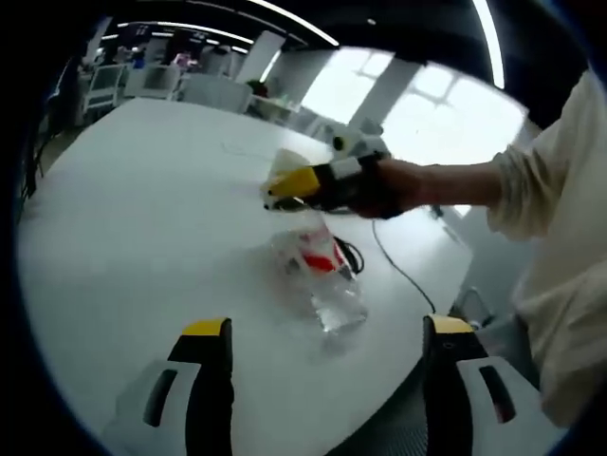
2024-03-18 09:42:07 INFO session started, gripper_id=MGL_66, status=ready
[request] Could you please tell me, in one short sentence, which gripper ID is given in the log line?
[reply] The gripper ID is MGL_66.
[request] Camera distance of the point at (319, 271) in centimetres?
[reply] roughly 19.7 centimetres
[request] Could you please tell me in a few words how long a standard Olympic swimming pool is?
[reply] 50 metres long
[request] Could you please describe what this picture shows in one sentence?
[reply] A fisheye view shows a person's arm holding a yellow and black gripper-like device over a white table with a clear plastic package on it, in a bright office-like room.
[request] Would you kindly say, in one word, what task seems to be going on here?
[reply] Grasping
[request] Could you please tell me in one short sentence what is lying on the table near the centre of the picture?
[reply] It is a clear plastic package with something red inside.
